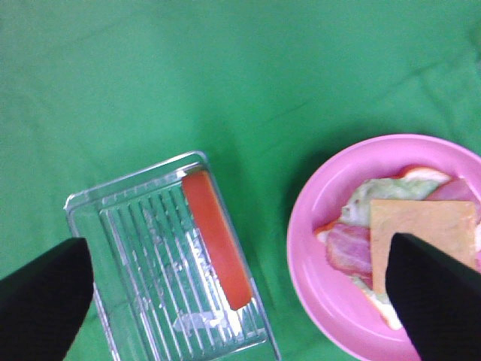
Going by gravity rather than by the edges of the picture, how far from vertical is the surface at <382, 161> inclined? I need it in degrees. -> 63 degrees.
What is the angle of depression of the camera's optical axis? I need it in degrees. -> 86 degrees.
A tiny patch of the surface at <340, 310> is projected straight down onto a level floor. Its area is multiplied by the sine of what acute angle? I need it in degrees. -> 58 degrees.
